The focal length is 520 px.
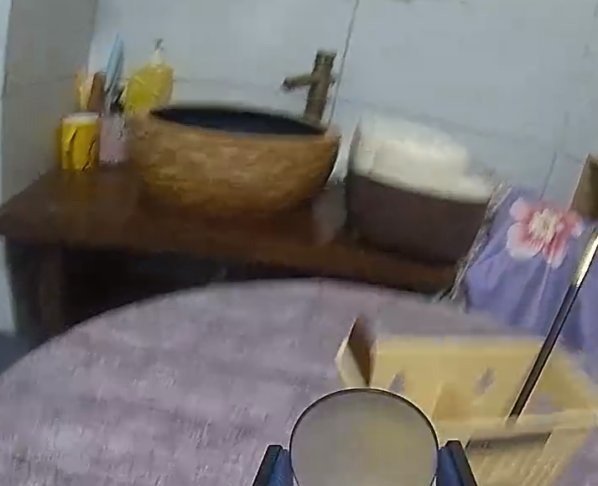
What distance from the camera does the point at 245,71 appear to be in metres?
1.15

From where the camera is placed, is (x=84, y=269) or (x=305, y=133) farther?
(x=305, y=133)

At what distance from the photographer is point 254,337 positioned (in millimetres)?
534

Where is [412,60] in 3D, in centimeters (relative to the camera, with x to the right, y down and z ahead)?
(25.4, -43.9, 115.1)

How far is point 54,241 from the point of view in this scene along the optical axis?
77.6cm

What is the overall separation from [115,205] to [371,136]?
0.44m

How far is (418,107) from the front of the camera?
1195 millimetres

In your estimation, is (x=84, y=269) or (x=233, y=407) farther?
(x=84, y=269)

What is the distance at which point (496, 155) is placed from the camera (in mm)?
1245

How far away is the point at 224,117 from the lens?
3.503 ft

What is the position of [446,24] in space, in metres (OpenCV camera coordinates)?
(0.331, -0.532, 1.117)

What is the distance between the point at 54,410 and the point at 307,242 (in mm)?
500

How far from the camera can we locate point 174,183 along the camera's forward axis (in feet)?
2.68

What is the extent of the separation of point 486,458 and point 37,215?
78.5cm

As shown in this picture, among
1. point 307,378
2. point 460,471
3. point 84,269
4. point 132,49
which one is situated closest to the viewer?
point 460,471

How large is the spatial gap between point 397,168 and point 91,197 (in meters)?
0.53

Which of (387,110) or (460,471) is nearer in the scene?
(460,471)

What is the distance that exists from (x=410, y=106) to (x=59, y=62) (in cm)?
80.0

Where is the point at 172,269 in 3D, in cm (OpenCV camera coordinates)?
(-28.9, 5.3, 115.0)

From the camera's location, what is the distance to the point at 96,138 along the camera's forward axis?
102.7 centimetres

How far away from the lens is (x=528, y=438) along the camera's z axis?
0.23 metres

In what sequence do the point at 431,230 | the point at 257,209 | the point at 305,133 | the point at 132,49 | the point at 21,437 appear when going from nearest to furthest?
1. the point at 21,437
2. the point at 431,230
3. the point at 257,209
4. the point at 305,133
5. the point at 132,49

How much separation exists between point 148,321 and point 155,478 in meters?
0.22
